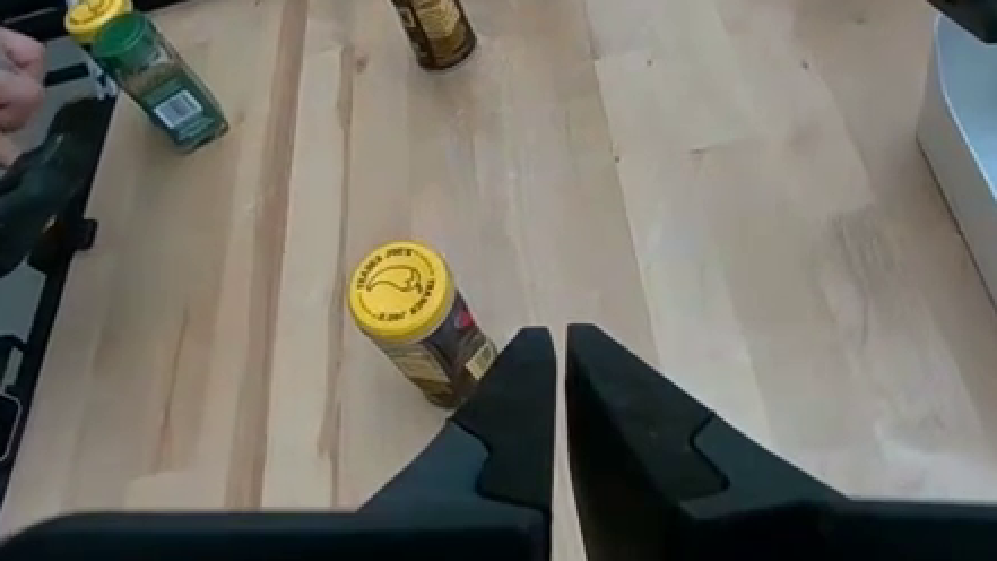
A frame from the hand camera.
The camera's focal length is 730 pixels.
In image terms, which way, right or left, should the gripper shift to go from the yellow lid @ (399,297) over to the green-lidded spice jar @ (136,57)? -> Left
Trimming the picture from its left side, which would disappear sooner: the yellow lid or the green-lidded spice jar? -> The green-lidded spice jar
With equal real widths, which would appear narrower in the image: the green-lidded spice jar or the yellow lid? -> The green-lidded spice jar
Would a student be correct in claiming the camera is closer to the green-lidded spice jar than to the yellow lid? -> No
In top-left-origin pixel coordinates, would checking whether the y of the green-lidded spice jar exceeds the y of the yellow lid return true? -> No
